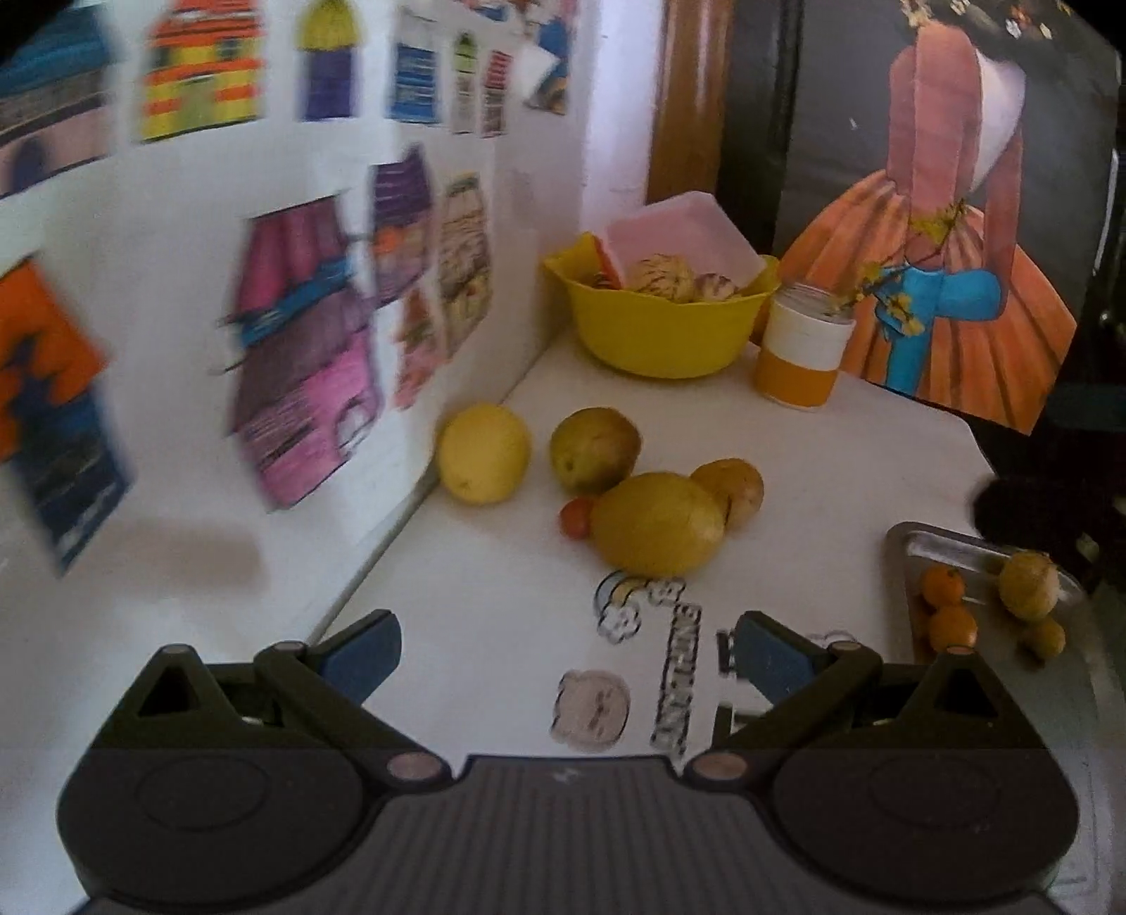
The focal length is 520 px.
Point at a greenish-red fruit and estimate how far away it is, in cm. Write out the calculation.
Pixel: (595, 450)
Opposite edges: (552, 471), (636, 426)
Size in pixels = sqrt((636 - 552)^2 + (471 - 426)^2) = 95 px
Actual size ≈ 5.9 cm
Distance = focal length * actual size / size in pixels = 520 * 5.9 / 95 = 32.3 cm
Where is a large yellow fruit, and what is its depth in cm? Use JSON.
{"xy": [658, 525], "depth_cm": 25.1}
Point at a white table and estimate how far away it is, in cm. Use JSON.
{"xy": [808, 450], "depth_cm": 39.2}
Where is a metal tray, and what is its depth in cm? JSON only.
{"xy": [915, 542], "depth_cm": 30.0}
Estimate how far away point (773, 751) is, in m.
0.061
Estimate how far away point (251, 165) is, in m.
0.112
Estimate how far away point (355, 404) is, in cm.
20.4
